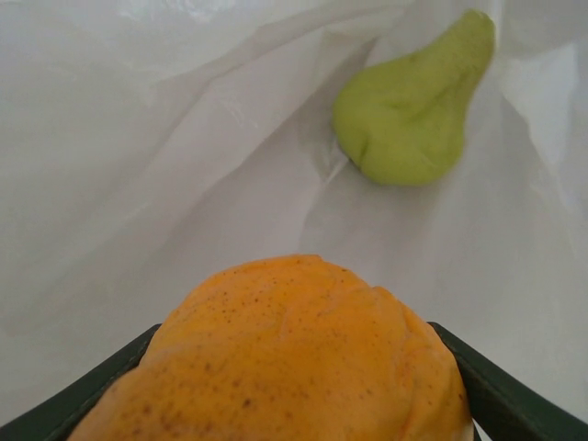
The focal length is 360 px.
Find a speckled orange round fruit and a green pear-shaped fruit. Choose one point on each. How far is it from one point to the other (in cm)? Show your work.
Speckled orange round fruit: pixel (285, 348), depth ≈ 6.5 cm
Green pear-shaped fruit: pixel (399, 114), depth ≈ 17.2 cm
Gap in the image plane ≈ 9.1 cm
Depth gap = 17.2 − 6.5 = 10.7 cm
Total distance = √(gap in the image plane² + depth gap²) = √(9.1² + 10.7²) = 14.0 cm
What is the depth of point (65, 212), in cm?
17.2
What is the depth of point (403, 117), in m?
0.173
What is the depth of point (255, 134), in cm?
20.7
